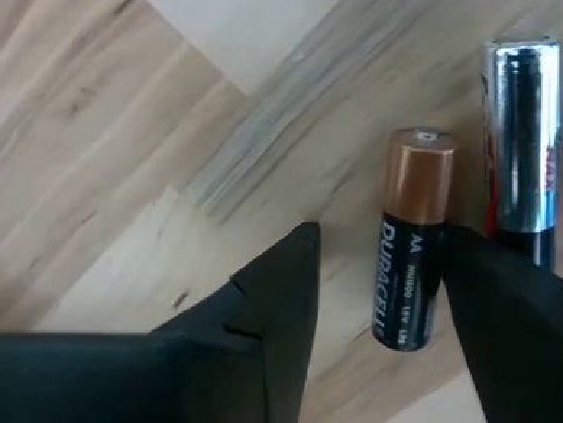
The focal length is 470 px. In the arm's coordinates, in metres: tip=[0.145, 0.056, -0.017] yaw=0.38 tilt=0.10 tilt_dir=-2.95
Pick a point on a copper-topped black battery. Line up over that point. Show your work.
Copper-topped black battery: pixel (404, 228)
Where the gripper would land: (386, 250)
Offset right in the image ≈ 0.003 m
Offset up in the image ≈ 0.014 m
Image right, in the arm's axes = (cos(yaw), sin(yaw)) = (cos(0.38), sin(0.38)) = (0.929, 0.371)
Image up, in the arm's axes = (-sin(yaw), cos(yaw)) = (-0.371, 0.929)
Move = offset right * image right + offset up * image up = 0.003 * (0.929, 0.371) + 0.014 * (-0.371, 0.929) = (-0.002, 0.014) m
New position = tip + move = (0.145, 0.056) + (-0.002, 0.014) = (0.143, 0.070) m
Length of the move = sqrt((-0.002)^2 + 0.014^2) = 0.014 m
Lined up before moving (within 0.02 m)? 0.014 < 0.02, so yes
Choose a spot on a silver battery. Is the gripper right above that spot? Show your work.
Silver battery: pixel (523, 119)
Where the gripper would land: (386, 250)
Offset right in the image ≈ 0.022 m
Offset up in the image ≈ 0.036 m
Image right, in the arm's axes = (cos(yaw), sin(yaw)) = (cos(0.38), sin(0.38)) = (0.929, 0.371)
Image up, in the arm's axes = (-sin(yaw), cos(yaw)) = (-0.371, 0.929)
Move = offset right * image right + offset up * image up = 0.022 * (0.929, 0.371) + 0.036 * (-0.371, 0.929) = (0.007, 0.042) m
New position = tip + move = (0.145, 0.056) + (0.007, 0.042) = (0.152, 0.098) m
Length of the move = sqrt(0.007^2 + 0.042^2) = 0.043 m
Lined up (within 0.02 m)? 0.043 >= 0.02, so no
